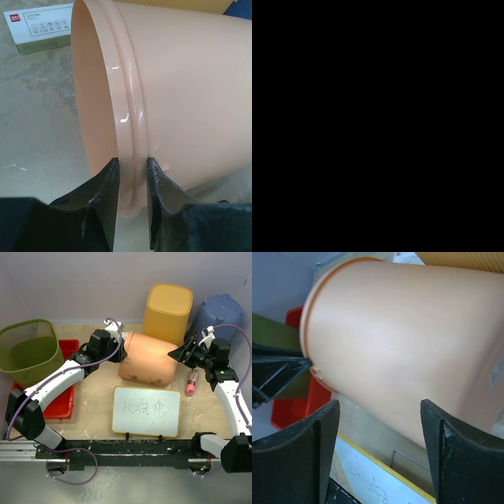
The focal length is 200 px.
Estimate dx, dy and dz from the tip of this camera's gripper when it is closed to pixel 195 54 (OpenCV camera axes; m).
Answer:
(0.047, -0.080, 0.001)

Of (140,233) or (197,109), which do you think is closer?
(197,109)

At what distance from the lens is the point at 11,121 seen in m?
0.335

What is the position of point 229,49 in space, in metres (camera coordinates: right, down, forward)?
(0.086, -0.064, 0.162)

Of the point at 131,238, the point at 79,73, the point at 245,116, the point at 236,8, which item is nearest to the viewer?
the point at 245,116

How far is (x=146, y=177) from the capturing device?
14.0 centimetres

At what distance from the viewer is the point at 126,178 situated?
143 millimetres

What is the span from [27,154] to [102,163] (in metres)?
0.135

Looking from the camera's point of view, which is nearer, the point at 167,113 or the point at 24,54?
the point at 167,113

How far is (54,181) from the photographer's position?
1.080 ft

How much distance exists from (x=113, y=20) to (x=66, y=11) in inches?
10.20

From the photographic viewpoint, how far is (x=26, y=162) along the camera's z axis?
0.327 metres

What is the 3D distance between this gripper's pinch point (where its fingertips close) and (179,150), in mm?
37

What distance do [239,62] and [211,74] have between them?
0.110 feet

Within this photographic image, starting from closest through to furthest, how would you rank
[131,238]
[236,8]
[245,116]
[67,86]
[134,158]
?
[134,158] < [245,116] < [131,238] < [67,86] < [236,8]

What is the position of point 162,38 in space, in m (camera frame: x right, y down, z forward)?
(0.027, -0.064, 0.147)

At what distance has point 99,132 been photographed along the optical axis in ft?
0.926

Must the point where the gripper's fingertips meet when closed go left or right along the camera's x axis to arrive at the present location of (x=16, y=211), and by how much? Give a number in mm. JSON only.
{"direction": "left", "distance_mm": 23}

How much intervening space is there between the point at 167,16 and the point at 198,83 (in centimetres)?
6.3

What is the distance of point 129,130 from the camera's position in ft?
0.432

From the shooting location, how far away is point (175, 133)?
0.147m

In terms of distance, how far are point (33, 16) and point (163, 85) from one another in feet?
0.994

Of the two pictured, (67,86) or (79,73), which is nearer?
(79,73)

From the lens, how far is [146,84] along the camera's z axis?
135mm

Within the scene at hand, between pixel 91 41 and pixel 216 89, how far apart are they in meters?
0.156

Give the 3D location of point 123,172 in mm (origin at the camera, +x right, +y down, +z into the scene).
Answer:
(-1, 32, 140)

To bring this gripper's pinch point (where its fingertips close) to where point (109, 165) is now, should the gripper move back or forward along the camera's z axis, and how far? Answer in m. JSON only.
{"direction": "back", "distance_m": 0.022}
